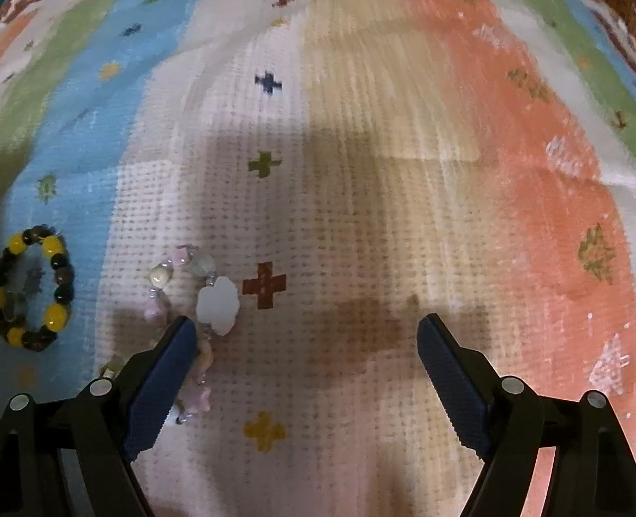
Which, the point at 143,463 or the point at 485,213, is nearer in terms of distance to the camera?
the point at 143,463

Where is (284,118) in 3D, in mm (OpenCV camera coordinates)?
(-17, -73, 159)

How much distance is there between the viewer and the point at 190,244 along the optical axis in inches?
5.41

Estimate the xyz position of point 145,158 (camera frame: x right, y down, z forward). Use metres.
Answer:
(-0.093, -0.053, 0.151)

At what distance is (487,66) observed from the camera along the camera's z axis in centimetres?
18.7

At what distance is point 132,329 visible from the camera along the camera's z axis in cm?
12.5

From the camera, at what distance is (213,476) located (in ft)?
0.34

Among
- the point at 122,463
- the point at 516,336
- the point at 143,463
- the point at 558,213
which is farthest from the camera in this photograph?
the point at 558,213

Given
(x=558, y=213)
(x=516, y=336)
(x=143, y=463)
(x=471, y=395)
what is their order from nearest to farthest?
(x=471, y=395), (x=143, y=463), (x=516, y=336), (x=558, y=213)

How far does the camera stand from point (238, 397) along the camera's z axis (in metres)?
0.12

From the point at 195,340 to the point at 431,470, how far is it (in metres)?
0.11

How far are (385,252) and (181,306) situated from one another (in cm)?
8.9

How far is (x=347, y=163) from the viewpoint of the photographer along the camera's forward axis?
15.0 cm

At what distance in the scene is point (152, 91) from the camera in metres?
0.17

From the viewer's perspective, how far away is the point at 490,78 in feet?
0.59

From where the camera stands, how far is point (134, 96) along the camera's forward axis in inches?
6.56

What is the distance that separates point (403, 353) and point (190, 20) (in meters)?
0.28

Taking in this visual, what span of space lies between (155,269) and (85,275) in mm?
44

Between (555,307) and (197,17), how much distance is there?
0.33m

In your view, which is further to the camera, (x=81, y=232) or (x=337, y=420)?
(x=81, y=232)

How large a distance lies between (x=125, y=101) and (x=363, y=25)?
179mm

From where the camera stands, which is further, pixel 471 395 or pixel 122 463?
pixel 471 395

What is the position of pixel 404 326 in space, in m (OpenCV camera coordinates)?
(0.035, 0.028, 0.127)
